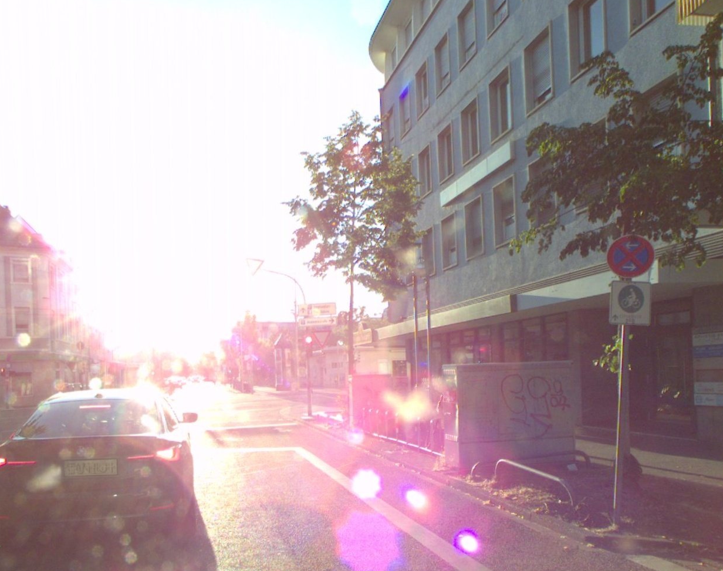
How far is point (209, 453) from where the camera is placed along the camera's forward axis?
11028 millimetres

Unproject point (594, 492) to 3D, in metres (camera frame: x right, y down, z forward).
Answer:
(2.57, 2.34, 6.66)

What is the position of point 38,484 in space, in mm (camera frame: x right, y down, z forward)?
(-2619, 1563, 4080)

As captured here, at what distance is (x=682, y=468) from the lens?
8.65 metres

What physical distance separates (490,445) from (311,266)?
8683 mm

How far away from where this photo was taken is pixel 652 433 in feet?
39.6

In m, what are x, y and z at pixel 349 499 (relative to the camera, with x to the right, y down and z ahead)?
(-0.17, 2.61, 6.79)

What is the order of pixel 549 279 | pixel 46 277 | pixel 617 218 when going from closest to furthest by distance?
pixel 617 218 → pixel 549 279 → pixel 46 277

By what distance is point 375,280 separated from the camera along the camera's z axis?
16544mm

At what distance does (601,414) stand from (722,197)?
9.15m

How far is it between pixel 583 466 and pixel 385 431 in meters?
5.66

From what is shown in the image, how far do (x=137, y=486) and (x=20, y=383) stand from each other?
39508mm

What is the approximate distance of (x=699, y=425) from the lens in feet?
36.3

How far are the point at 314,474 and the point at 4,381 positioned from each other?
3635cm

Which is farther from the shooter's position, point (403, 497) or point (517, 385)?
point (517, 385)

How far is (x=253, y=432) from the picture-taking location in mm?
15575

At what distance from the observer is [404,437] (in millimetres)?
12821

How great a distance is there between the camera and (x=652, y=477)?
786cm

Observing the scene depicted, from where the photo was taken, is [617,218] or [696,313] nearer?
[617,218]

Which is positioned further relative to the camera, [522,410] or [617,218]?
[522,410]

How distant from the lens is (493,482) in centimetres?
766

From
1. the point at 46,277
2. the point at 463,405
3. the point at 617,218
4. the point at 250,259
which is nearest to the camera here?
the point at 617,218

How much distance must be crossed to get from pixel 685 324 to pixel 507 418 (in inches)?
221
